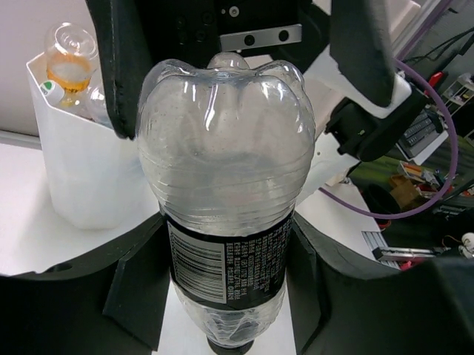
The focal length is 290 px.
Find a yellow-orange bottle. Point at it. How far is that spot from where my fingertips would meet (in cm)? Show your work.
Where the fingertips would meet: at (226, 214), depth: about 14.9 cm
Yellow-orange bottle: at (71, 52), depth: about 40.0 cm
Ahead = object depth - fingertip depth = 40.0 - 14.9 = 25.1 cm
Right of the fingertips: about -22.8 cm
Down from the fingertips: about -19.4 cm
Straight-line distance = sqrt(ahead^2 + right^2 + down^2) = sqrt(25.1^2 + (-22.8)^2 + (-19.4)^2) = 39.1 cm
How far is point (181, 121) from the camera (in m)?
0.08
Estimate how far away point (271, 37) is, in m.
0.17
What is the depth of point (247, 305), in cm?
11.0
